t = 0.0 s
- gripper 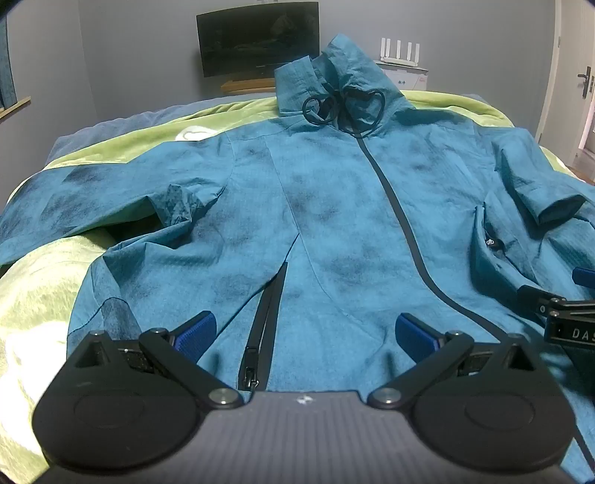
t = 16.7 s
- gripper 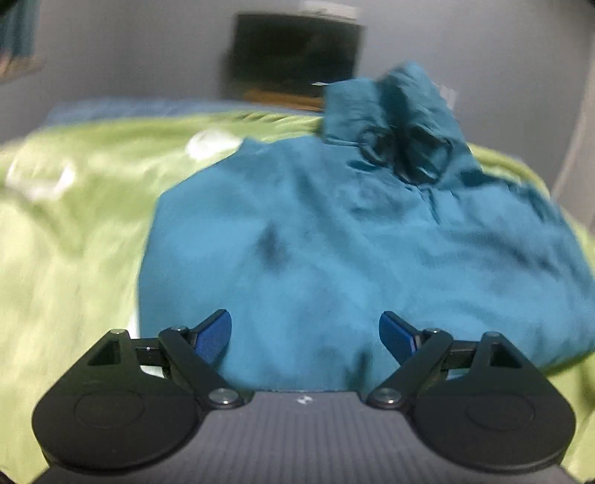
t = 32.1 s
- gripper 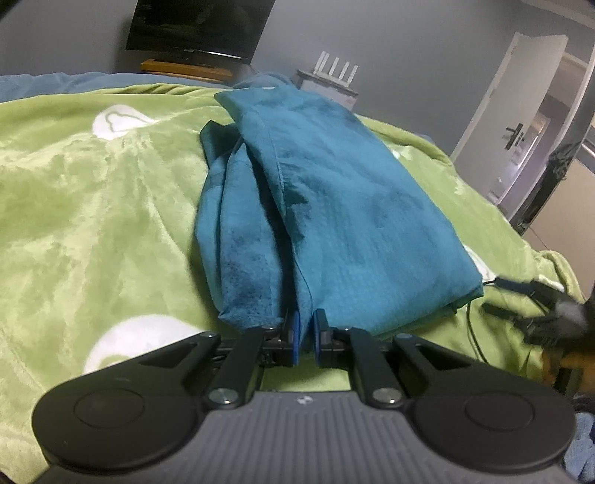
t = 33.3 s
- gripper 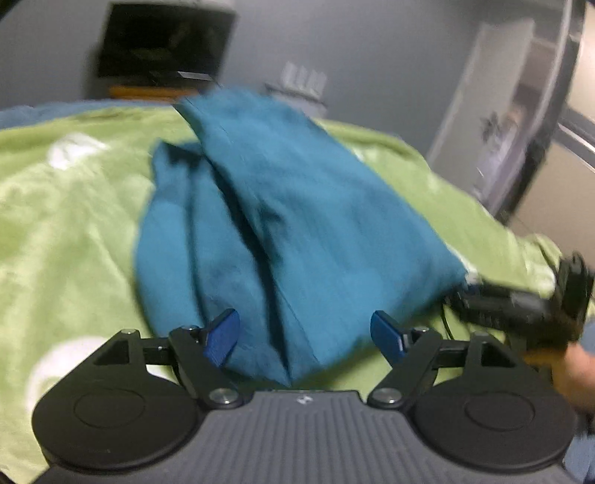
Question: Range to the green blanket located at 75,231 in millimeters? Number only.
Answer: 204

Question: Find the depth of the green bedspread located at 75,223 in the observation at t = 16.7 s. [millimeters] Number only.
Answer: 229

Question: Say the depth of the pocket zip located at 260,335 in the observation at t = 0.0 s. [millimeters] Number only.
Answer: 235

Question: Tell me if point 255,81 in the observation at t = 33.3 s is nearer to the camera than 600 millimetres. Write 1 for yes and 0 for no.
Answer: 0

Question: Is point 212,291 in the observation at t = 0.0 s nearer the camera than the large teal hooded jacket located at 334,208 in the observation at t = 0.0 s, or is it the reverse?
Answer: point 212,291 in the observation at t = 0.0 s

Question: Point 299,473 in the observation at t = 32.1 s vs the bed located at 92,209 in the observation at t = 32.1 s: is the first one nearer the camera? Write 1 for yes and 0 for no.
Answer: 1

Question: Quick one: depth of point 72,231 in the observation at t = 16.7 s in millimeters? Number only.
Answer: 224

